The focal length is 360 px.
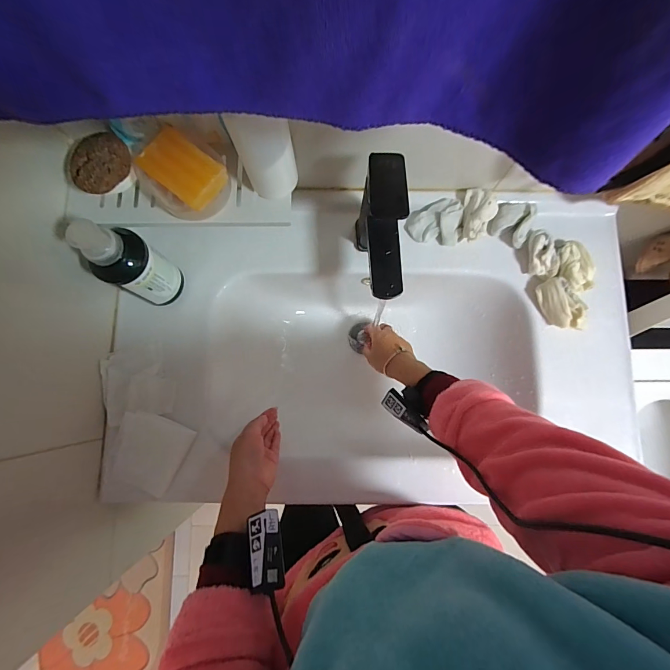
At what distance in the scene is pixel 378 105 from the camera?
0.22 meters

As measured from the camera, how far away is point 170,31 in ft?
0.62

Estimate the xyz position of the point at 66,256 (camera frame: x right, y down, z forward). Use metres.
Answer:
(-0.360, -0.105, 0.477)

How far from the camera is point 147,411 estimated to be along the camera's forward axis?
51.5 cm

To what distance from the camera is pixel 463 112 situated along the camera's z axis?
223 millimetres

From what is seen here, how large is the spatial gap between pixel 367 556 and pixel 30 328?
0.47 m

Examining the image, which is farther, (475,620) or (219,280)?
(219,280)

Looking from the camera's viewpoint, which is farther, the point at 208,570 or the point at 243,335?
the point at 243,335

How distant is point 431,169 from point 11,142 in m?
0.55

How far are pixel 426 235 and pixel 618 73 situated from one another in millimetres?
409

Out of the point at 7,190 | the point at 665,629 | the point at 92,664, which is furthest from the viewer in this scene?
the point at 92,664

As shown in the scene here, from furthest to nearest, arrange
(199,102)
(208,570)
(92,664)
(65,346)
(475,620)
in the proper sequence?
(92,664) → (65,346) → (208,570) → (199,102) → (475,620)

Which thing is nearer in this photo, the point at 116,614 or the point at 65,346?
the point at 65,346

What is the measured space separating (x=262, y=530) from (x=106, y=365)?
341 mm

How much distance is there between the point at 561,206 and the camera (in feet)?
1.95

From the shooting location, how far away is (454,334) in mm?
666

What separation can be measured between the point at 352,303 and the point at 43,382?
0.49 m

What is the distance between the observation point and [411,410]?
0.48 m

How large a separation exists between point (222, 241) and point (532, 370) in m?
0.53

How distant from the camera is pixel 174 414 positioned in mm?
525

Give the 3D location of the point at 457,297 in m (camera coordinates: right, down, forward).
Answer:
(0.225, -0.070, 0.654)

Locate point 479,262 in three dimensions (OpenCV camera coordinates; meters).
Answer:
(0.234, -0.117, 0.577)

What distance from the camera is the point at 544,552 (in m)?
0.27
